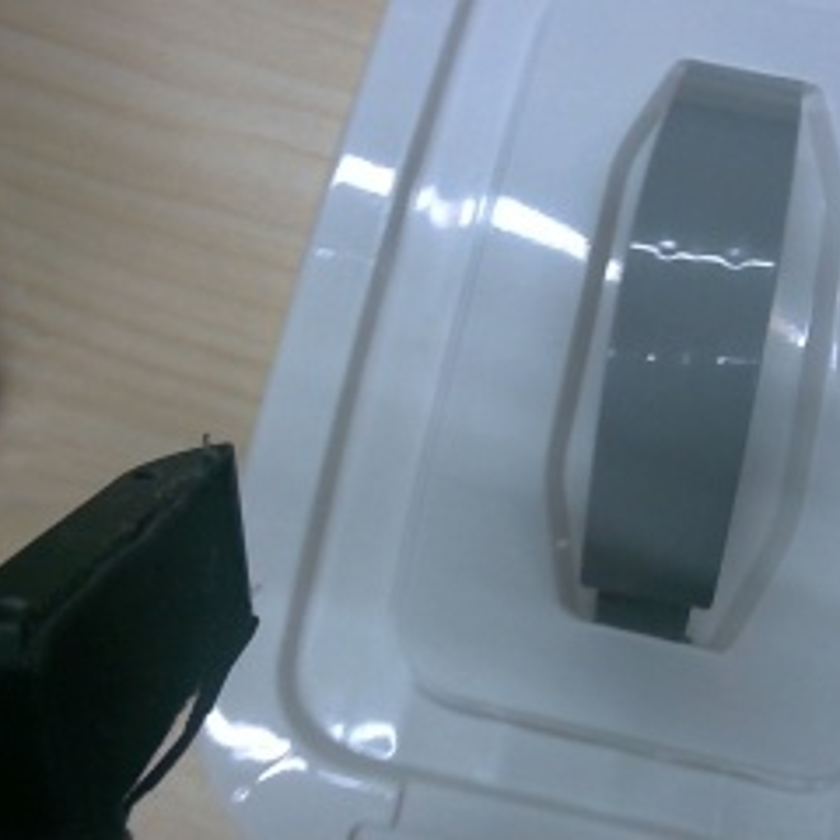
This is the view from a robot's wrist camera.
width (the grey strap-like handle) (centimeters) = 2.5
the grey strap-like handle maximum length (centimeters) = 10.6
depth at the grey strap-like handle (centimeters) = 12.3
